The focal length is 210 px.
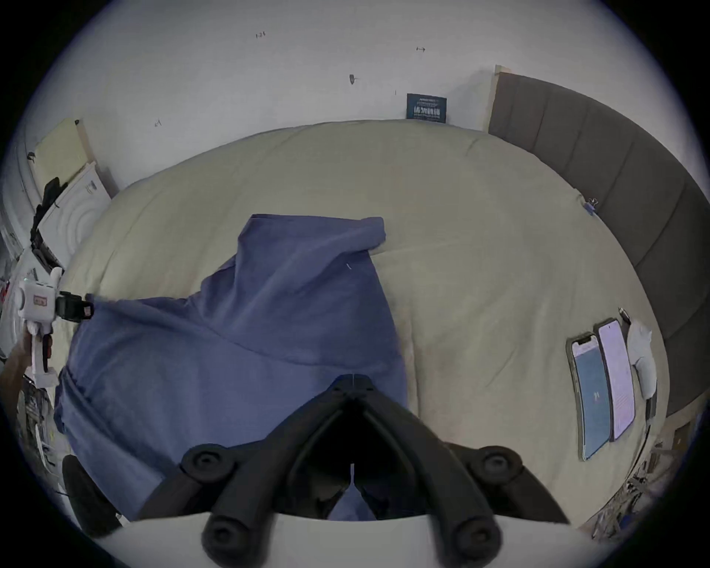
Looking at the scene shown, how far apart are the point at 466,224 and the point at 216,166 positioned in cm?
62.8

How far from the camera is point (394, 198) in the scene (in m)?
0.276

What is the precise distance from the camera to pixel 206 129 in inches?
24.75

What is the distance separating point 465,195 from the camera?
0.278 m

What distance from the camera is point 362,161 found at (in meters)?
0.359

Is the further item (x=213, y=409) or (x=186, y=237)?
(x=186, y=237)

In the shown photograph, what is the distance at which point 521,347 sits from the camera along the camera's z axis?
149 mm

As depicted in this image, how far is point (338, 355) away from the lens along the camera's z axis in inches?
6.20

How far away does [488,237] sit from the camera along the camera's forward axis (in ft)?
0.738

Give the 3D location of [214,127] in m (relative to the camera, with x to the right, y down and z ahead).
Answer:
(-0.635, -0.710, 0.629)

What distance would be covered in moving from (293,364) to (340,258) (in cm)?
10.7

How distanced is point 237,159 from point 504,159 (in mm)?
708

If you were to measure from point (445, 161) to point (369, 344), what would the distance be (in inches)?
15.81

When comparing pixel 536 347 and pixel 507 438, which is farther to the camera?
pixel 536 347

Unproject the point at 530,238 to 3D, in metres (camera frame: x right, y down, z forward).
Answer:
(0.245, -0.064, 0.222)

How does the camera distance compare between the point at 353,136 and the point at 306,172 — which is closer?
the point at 306,172

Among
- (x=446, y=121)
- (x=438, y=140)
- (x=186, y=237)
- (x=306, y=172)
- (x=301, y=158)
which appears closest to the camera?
(x=186, y=237)

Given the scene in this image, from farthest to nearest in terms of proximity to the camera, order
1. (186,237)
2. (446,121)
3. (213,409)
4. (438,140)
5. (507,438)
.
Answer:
1. (446,121)
2. (438,140)
3. (186,237)
4. (213,409)
5. (507,438)

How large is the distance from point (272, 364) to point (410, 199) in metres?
0.262

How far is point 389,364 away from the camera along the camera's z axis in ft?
0.495

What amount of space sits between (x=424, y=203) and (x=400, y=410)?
264mm

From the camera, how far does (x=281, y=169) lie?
1.191 feet

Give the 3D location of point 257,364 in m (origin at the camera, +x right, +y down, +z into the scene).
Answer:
(-0.084, 0.069, 0.159)
